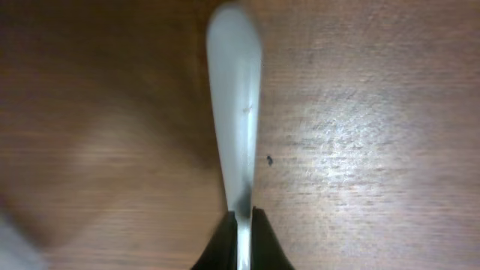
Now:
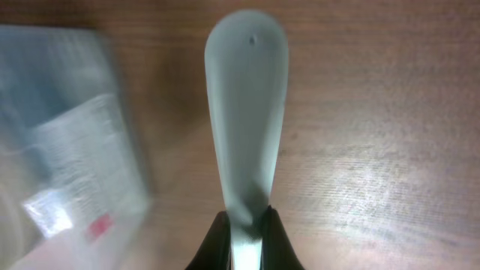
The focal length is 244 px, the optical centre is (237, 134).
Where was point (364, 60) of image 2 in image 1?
out of view
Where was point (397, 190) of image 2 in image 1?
[441, 227]
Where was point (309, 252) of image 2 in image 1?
out of view
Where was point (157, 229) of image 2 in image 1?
out of view
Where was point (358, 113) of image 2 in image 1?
[398, 117]
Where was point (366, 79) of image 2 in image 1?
[428, 44]
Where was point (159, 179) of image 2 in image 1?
[53, 229]
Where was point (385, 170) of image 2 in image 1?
[428, 204]
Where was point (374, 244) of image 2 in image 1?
out of view
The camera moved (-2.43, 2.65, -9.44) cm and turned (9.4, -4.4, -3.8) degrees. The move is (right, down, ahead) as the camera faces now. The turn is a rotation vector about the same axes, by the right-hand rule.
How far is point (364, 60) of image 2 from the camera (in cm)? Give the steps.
Match in image 1: out of view, so can't triangulate
Depth ≈ 15.9 cm
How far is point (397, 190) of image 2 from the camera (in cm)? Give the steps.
Match in image 1: (441, 227)
Lens distortion: small
With the camera's turn undone = (441, 227) rotated by (-9.4, 4.4, 3.8) degrees = (487, 303)
Shift in y = 303 - 190 = 113 px
Pixels from centre = 303 - 134 = 169 px
Depth = (focal length * move down - pixels from centre * move ahead) / shift = (244 * 2.65 - 169 * (-9.44)) / 113 = (646.6 - (-1595.36)) / 113 = 2241.96 / 113 = 19.8 cm
